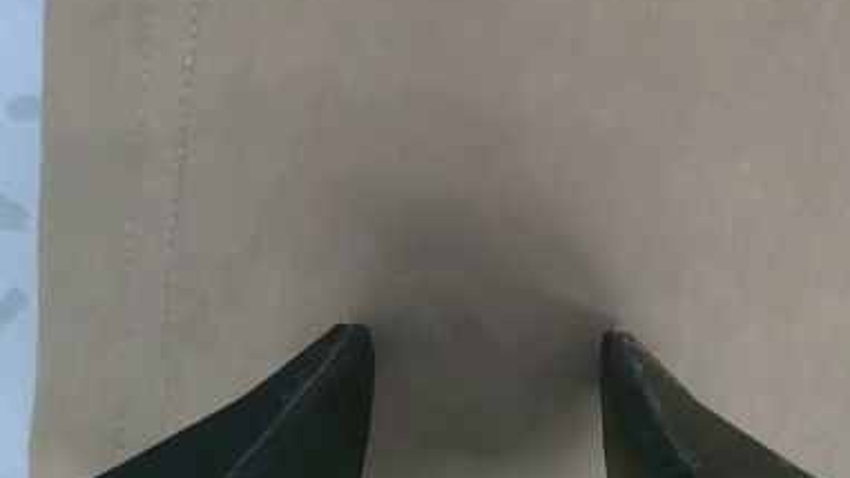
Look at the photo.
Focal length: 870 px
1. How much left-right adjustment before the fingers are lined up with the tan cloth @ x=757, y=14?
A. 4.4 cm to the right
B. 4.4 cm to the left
A. 4.4 cm to the right
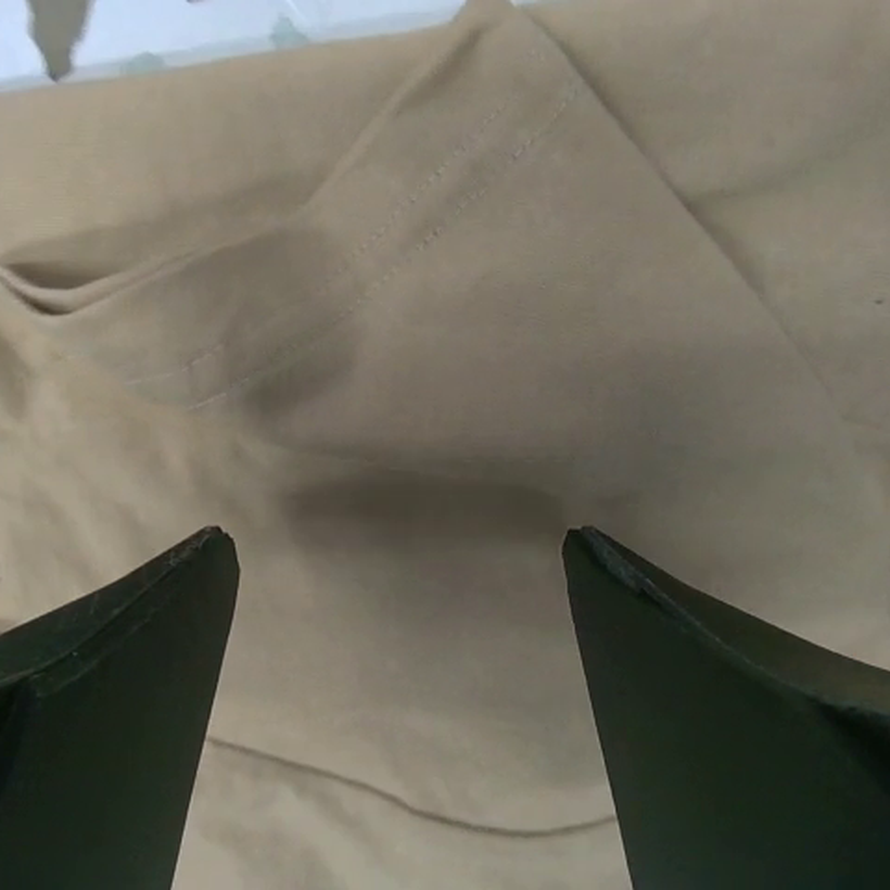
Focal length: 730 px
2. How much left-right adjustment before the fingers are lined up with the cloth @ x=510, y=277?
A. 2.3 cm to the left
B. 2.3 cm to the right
B. 2.3 cm to the right
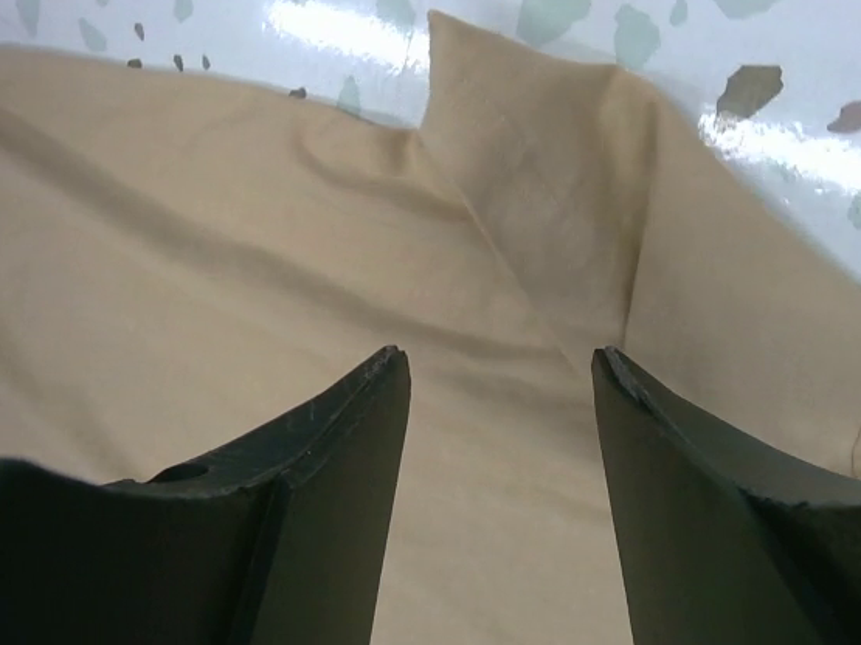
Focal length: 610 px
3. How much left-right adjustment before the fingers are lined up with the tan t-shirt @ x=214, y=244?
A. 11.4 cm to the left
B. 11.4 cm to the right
A. 11.4 cm to the left
